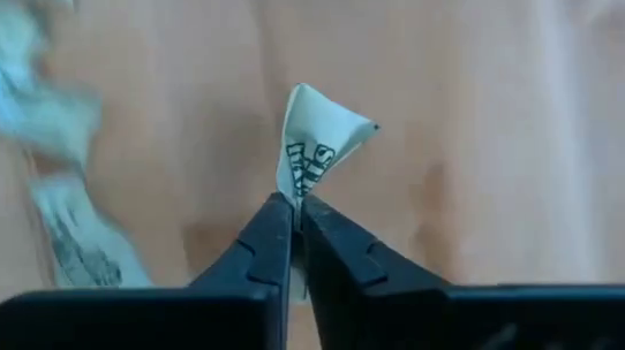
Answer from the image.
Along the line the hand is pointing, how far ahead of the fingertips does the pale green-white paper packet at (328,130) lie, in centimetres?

1.0 centimetres

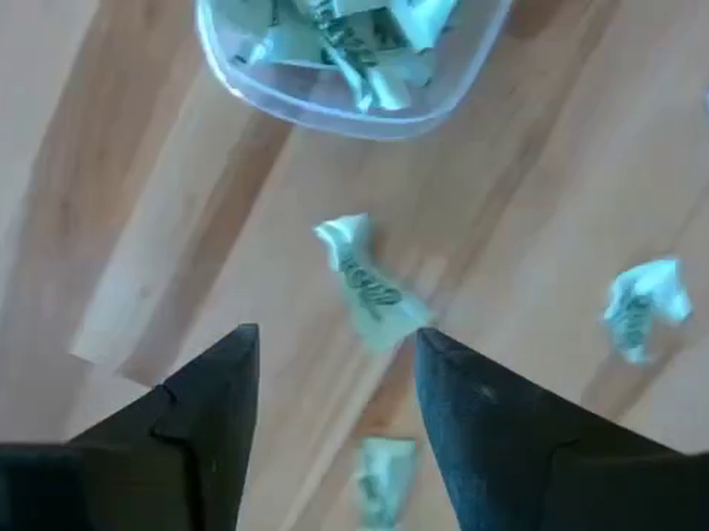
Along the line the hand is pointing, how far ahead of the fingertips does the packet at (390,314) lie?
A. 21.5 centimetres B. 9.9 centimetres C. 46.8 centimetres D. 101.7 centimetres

B

